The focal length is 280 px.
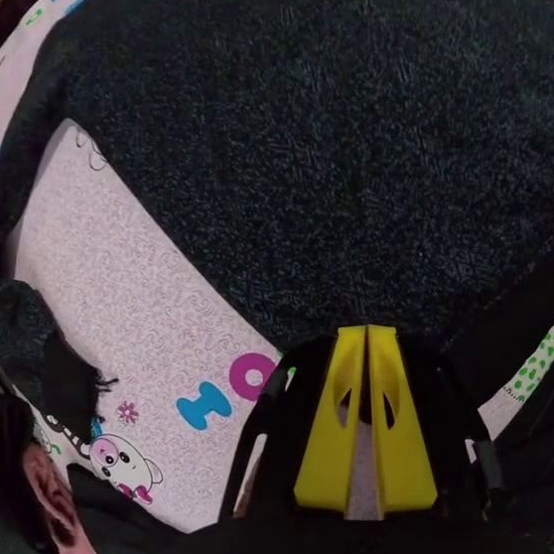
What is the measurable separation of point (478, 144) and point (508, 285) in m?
0.11

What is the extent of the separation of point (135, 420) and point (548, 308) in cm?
40.2

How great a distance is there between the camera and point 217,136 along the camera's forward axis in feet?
0.71

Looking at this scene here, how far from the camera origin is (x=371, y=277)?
19.5cm

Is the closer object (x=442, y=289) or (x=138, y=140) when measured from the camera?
(x=442, y=289)

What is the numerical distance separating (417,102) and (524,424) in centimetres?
29.4

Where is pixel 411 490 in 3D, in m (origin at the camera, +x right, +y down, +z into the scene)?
(0.030, 0.050, 0.049)

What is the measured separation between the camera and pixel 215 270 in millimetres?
222

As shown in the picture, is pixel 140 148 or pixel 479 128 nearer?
pixel 479 128

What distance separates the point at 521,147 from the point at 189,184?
262 millimetres

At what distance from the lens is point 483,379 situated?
176 millimetres

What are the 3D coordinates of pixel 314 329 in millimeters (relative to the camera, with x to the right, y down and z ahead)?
(27, 38, 206)

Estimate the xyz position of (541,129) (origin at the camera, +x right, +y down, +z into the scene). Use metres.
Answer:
(0.201, -0.140, 0.153)

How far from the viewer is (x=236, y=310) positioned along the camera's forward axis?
0.22 m

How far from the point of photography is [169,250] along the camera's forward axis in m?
0.23

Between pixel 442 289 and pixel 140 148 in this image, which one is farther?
pixel 140 148

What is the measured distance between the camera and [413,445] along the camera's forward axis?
6.0cm

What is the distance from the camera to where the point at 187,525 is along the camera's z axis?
25.4 centimetres

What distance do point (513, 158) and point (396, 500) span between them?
9.61 inches

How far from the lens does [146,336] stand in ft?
0.79

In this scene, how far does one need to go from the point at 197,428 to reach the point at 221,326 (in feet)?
0.33
